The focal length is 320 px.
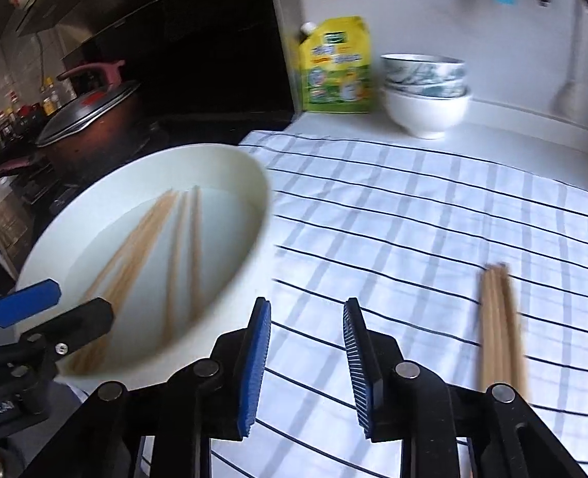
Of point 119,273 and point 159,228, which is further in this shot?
point 159,228

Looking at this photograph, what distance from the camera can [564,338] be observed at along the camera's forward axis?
0.183 meters

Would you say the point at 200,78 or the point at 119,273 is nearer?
the point at 119,273

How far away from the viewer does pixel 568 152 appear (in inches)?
14.07

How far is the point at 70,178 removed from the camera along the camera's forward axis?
39.0 centimetres

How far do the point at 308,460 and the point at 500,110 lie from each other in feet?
1.771

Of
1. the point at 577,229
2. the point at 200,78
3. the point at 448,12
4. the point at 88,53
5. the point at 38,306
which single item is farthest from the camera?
the point at 88,53

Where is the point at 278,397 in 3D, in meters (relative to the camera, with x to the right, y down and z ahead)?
(-0.012, 0.115, 0.210)

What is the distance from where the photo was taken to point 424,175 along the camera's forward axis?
35.1 centimetres

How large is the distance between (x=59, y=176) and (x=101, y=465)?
0.516 metres

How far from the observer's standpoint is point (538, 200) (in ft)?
0.933

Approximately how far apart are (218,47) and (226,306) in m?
0.521

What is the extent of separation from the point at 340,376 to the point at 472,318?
11.7 cm

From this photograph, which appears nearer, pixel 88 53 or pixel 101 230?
pixel 101 230

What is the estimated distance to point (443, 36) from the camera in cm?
38.4

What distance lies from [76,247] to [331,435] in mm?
355

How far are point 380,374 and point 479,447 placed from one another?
0.034 metres

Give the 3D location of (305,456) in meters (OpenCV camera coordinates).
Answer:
(0.006, 0.144, 0.174)

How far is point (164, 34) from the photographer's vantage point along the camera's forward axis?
0.528m

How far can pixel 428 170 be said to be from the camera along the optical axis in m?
0.353

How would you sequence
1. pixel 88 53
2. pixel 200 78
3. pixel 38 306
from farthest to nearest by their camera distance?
pixel 88 53, pixel 200 78, pixel 38 306

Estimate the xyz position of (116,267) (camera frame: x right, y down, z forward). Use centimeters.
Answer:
(-19.2, 3.1, 30.5)

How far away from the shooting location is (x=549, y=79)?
1.076 feet
